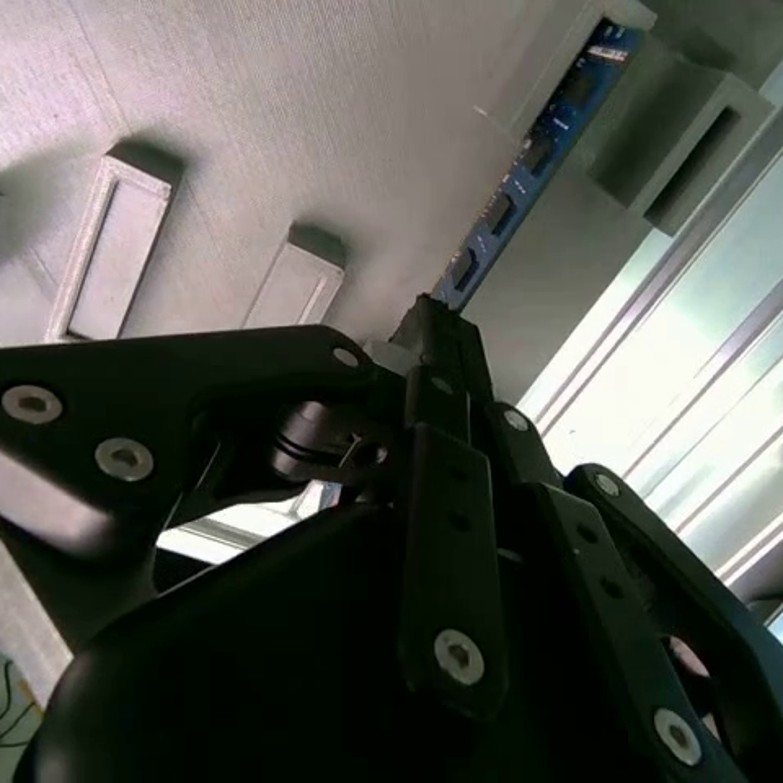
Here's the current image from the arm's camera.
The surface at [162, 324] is 0.0 cm above the table.
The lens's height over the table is 17.1 cm.
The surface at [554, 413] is 0.0 cm above the table.
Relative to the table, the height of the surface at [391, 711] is 13.7 cm.
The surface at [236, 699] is 13.8 cm above the table.
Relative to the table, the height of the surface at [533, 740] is 13.9 cm.
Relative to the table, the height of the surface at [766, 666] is 12.5 cm.
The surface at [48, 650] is 13.1 cm above the table.
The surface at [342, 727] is 13.9 cm above the table.
